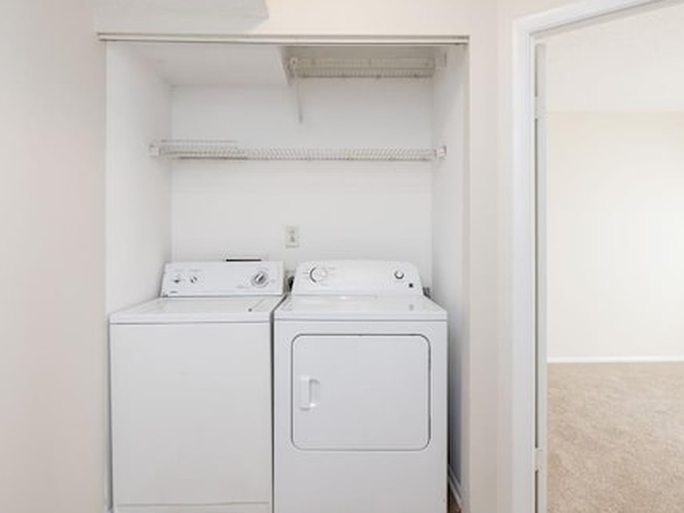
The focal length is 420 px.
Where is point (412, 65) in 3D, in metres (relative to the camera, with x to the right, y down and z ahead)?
(0.41, -1.12, 2.39)

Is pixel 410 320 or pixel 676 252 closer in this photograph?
pixel 410 320

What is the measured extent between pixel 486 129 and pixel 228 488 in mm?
1828

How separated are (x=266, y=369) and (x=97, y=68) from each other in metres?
1.42

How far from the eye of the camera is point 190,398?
179 centimetres

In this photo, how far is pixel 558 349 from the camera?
4.13m

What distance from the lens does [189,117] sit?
249cm

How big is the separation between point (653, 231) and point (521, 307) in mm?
3361

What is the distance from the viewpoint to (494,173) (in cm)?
168

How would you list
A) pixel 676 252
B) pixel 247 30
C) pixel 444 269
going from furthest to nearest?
pixel 676 252, pixel 444 269, pixel 247 30

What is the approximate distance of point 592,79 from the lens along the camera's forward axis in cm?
324

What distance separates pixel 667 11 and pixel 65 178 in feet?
10.1

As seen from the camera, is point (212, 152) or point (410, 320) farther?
point (212, 152)

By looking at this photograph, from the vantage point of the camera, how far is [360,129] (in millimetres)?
2508

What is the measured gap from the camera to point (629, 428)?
109 inches

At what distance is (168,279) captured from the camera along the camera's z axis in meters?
2.28

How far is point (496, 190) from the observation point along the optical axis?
1680 millimetres

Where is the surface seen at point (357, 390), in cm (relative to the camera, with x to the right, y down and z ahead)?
(6, 55, 178)

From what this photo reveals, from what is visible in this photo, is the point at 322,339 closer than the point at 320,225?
Yes

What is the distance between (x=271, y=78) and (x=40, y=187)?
133 centimetres

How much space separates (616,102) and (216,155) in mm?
3594

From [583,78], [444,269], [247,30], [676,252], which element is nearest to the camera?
[247,30]

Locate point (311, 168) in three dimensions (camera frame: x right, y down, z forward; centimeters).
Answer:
(-19, -54, 252)
